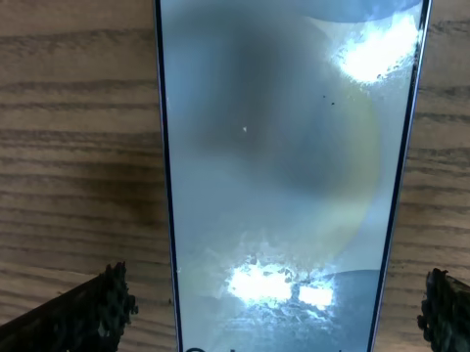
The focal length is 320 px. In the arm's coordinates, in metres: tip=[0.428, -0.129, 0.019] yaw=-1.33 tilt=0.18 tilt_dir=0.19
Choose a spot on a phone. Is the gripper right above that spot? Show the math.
Phone: at (290, 72)
Spot straight below the gripper: (275, 259)
Gap right in the image ≈ 0.004 m
Gap up in the image ≈ 0.062 m
Image right, in the arm's axes = (cos(yaw), sin(yaw)) = (cos(-1.33), sin(-1.33)) = (0.238, -0.971)
Image up, in the arm's axes = (-sin(yaw), cos(yaw)) = (0.971, 0.238)
Move = gap right * image right + gap up * image up = 0.004 * (0.238, -0.971) + 0.062 * (0.971, 0.238) = (0.061, 0.011) m
New position = tip + move = (0.428, -0.129) + (0.061, 0.011) = (0.489, -0.118) m
Length of the move = sqrt(0.061^2 + 0.011^2) = 0.062 m
Lined up (within 0.02 m)? 0.062 >= 0.02, so no
